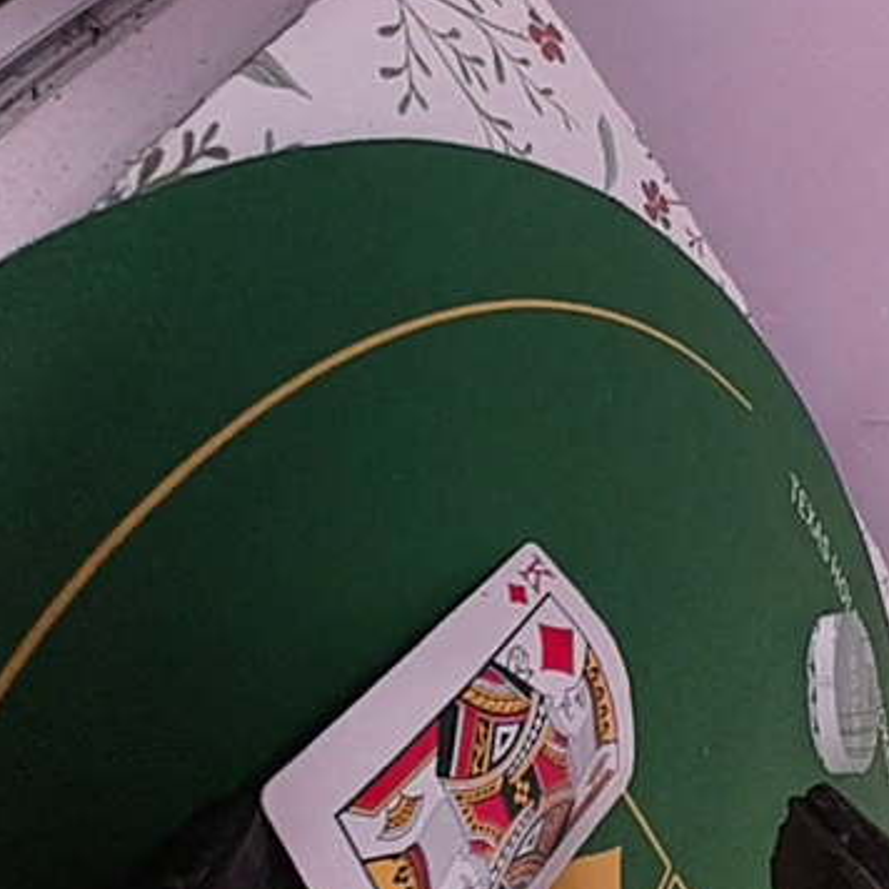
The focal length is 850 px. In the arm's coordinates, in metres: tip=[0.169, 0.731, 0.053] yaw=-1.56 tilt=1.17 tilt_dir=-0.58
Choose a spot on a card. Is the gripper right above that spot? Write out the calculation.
Card: pixel (430, 817)
Spot straight below the gripper: (369, 827)
Offset right in the image ≈ 0.012 m
Offset up in the image ≈ 0.002 m
Image right, in the arm's axes = (cos(yaw), sin(yaw)) = (cos(-1.56), sin(-1.56)) = (0.011, -1.000)
Image up, in the arm's axes = (-sin(yaw), cos(yaw)) = (1.000, 0.011)
Move = offset right · image right + offset up · image up = 0.012 · (0.011, -1.000) + 0.002 · (1.000, 0.011) = (0.002, -0.012) m
Target = tip + move = (0.169, 0.731) + (0.002, -0.012) = (0.171, 0.719) m
Length of the move = √(0.002² + (-0.012)²) = 0.012 m
Lined up (within 0.02 m)? 0.012 < 0.02, so yes
